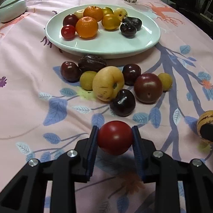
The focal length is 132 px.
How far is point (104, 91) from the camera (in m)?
0.155
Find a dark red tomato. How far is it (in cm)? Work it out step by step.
Location: (148, 87)
Edges: (148, 73), (148, 104)
Size in the image = 104 - 73 = 31 px
Real size: about 4.1 cm
Distance = focal length * real size / size in the image = 132 * 4.1 / 31 = 17.5 cm
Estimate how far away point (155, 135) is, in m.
0.156
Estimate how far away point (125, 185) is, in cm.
11.6
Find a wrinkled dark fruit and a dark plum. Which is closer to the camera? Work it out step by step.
Wrinkled dark fruit: pixel (91, 63), depth: about 18.0 cm
Dark plum: pixel (122, 102), depth: about 15.6 cm
Depths: 15.6 < 18.0
Answer: dark plum
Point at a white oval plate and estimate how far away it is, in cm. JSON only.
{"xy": [105, 46], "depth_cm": 24.2}
